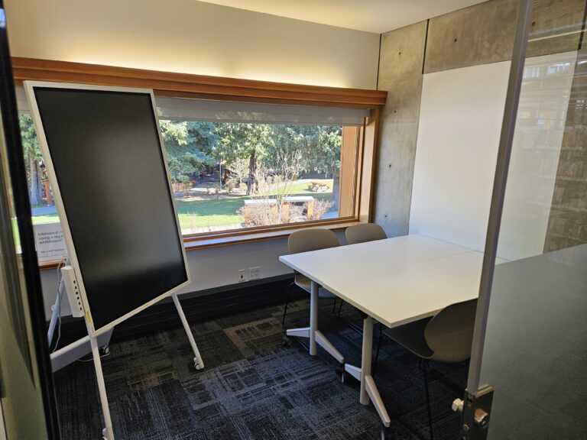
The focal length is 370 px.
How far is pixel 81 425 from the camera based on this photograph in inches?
83.0

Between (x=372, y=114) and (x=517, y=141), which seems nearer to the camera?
(x=517, y=141)

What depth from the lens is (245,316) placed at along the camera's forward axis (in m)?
3.46

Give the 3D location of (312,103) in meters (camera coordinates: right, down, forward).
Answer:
(0.19, -1.12, 3.52)

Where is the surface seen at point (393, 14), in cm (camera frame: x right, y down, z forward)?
(86, -178, 317)

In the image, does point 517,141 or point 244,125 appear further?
point 244,125

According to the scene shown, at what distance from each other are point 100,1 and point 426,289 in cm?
293

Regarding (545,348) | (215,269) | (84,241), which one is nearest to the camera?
(545,348)

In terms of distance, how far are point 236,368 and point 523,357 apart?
6.68ft

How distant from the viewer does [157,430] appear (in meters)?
2.09

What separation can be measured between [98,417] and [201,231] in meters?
1.66

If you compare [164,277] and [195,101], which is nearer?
[164,277]

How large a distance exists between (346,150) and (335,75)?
0.81 meters

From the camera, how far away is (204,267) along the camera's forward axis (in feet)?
10.8

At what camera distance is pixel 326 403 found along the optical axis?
230cm

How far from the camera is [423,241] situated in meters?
3.31

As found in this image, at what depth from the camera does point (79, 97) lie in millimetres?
1935

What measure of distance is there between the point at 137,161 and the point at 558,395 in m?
2.25

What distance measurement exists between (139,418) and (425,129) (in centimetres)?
321

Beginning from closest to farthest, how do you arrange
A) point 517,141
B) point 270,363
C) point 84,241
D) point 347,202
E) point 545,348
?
point 517,141 → point 545,348 → point 84,241 → point 270,363 → point 347,202

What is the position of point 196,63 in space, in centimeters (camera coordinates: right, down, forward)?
(-79, -128, 300)

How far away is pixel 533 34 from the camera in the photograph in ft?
2.41

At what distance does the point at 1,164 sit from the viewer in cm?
48
